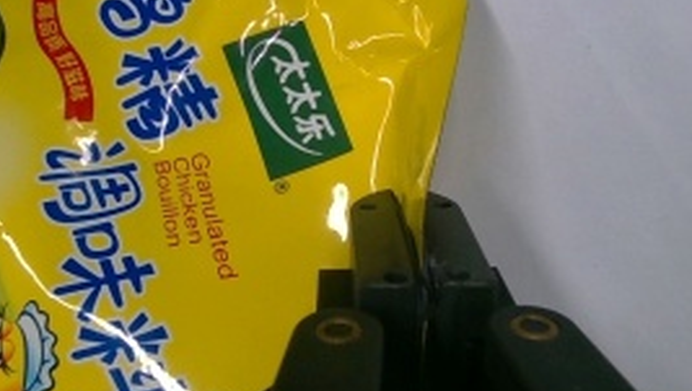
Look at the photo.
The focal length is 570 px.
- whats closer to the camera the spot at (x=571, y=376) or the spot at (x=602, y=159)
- the spot at (x=571, y=376)
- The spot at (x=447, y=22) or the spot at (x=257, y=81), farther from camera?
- the spot at (x=257, y=81)
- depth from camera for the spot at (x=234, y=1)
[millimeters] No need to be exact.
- approx. 125mm
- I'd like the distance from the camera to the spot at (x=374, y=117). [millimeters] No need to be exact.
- approx. 97mm
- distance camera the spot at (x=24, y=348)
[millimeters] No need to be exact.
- approx. 108mm
